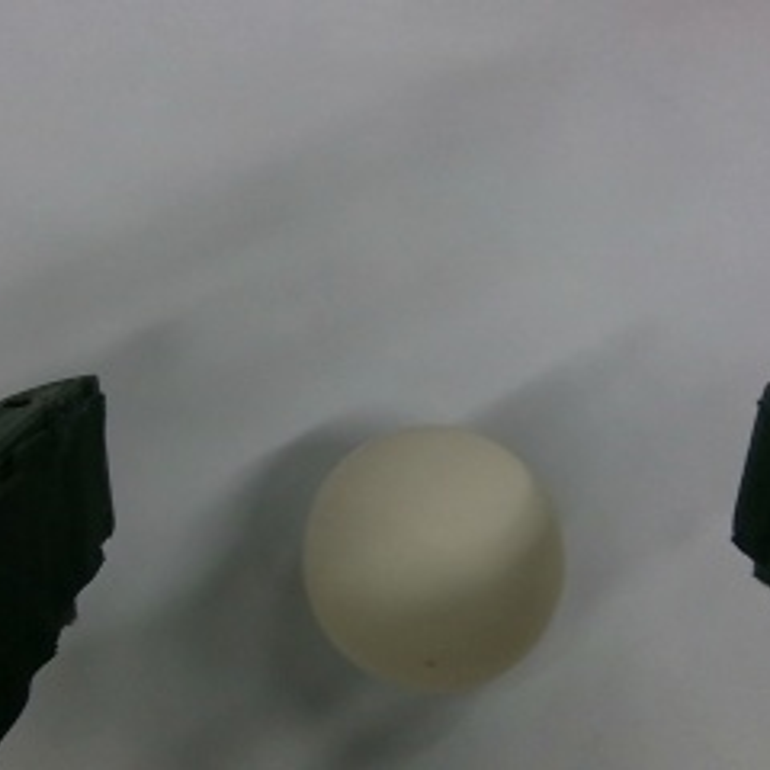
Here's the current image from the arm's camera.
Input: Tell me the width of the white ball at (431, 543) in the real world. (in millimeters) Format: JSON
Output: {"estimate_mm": 37}
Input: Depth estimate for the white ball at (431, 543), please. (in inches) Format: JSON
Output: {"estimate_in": 3.6}
